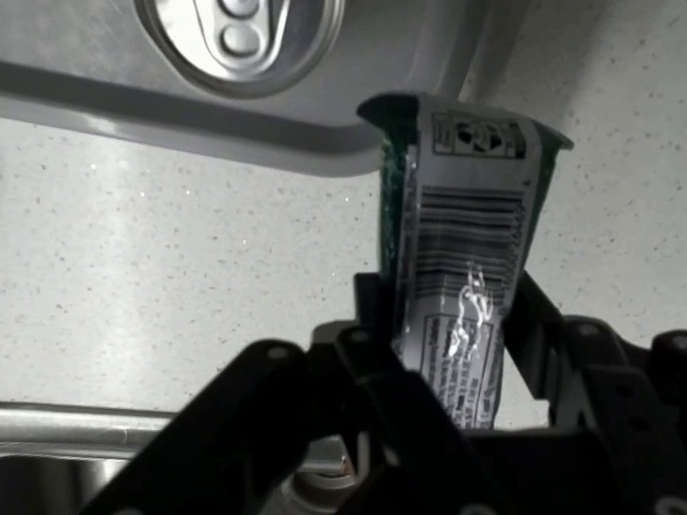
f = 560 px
1. Looking at this photo, would you say point 150,286 is nearer to the camera than the grey tray near 336,157?
No.
2. How far is the grey tray near 336,157 from the dark green chocolate bar near 469,230? Tell me briefly.
Around 12.9cm.
3. Let me know the depth of the dark green chocolate bar near 469,230. Tell me briefly.
Around 14.0cm.
4. Please tell me the depth of point 49,298 as seen from the camera. Tell me briefly.
30.6cm, roughly.
5. closer to camera: point 103,432 or point 42,184? Tell me briefly.
Should be point 42,184.
